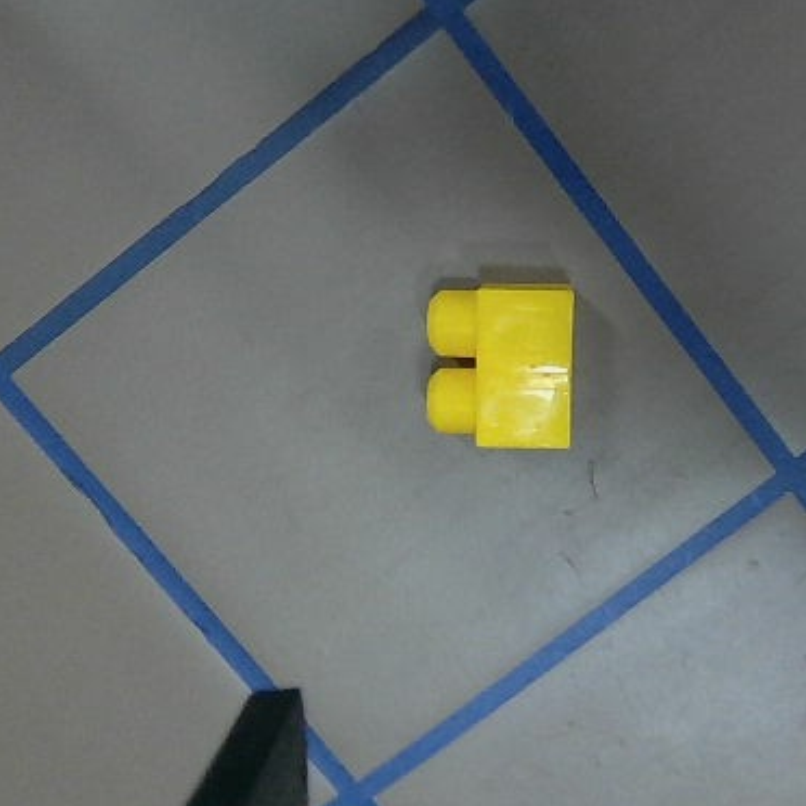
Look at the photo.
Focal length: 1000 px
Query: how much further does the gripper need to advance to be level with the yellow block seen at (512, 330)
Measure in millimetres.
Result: Around 232 millimetres
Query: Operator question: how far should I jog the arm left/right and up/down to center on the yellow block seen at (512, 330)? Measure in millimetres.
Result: Left: 24 millimetres, then up: 38 millimetres
